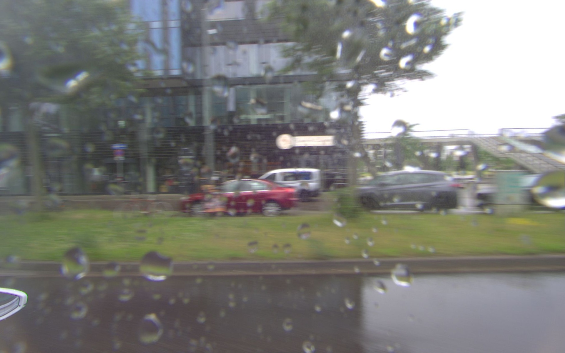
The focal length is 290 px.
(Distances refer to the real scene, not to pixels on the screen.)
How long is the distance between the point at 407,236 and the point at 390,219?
7.18ft

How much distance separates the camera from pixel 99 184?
2437 cm

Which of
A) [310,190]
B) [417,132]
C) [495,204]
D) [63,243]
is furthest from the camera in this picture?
[417,132]

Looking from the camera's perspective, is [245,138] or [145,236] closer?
[145,236]

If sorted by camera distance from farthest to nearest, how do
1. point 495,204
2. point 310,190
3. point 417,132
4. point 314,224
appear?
point 417,132 → point 310,190 → point 495,204 → point 314,224

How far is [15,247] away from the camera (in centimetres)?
560

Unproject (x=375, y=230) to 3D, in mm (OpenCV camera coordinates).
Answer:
(2223, 1127, 6963)

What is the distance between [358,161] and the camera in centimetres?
837

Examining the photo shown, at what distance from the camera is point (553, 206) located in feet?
29.3

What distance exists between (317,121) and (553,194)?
1425 centimetres

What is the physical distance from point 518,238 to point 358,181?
151 inches

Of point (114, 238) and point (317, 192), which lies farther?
point (317, 192)

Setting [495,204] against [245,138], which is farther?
[245,138]

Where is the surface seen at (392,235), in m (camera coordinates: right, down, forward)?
(2.39, 1.12, 6.29)

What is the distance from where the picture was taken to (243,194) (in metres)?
10.6

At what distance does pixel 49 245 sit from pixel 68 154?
22.3 m

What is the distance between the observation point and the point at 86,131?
75.3 ft

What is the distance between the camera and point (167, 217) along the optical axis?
994 cm

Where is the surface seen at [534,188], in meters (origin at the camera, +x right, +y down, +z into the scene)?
(8.73, 0.22, 10.03)

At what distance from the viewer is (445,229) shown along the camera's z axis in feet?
21.1

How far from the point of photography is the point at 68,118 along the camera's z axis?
23722 mm

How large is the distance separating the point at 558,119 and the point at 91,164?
82.5 meters

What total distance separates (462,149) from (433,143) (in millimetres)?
22887
